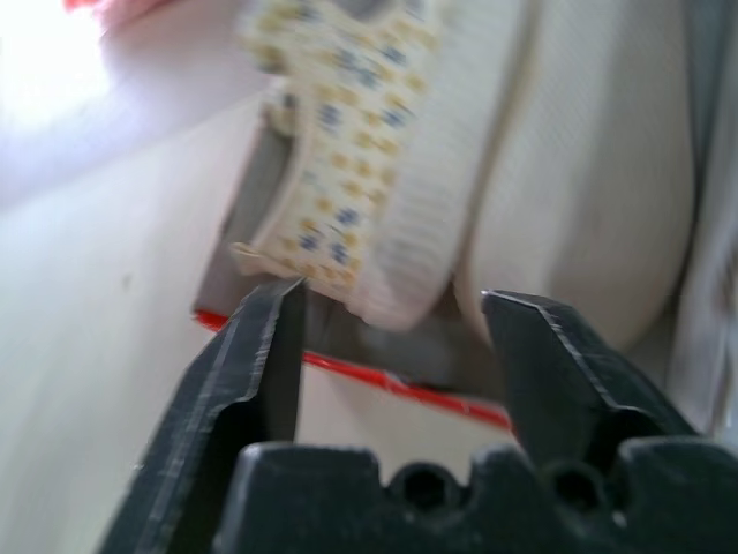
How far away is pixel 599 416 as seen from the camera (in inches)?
2.47

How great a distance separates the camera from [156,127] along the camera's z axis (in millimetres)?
338

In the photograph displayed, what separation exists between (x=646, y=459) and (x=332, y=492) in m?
0.039

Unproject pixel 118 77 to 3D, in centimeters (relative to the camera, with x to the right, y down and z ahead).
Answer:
(-20.7, -16.8, 37.9)

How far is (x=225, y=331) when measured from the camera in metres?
0.073

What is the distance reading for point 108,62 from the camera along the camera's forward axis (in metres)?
0.392

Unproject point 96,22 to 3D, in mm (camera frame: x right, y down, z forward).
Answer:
(-252, -239, 422)

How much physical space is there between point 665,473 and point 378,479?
0.035 m

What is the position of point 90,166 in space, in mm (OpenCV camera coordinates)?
(-214, -86, 352)

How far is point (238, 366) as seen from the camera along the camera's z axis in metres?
0.065

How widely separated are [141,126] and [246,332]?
0.336 meters

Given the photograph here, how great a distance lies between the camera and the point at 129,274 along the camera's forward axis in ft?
0.954

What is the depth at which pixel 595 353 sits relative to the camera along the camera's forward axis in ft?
0.226

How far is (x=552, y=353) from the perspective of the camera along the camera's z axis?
74 mm

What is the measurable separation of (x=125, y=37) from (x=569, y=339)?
46.2 centimetres

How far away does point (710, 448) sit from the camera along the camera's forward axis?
0.188 feet
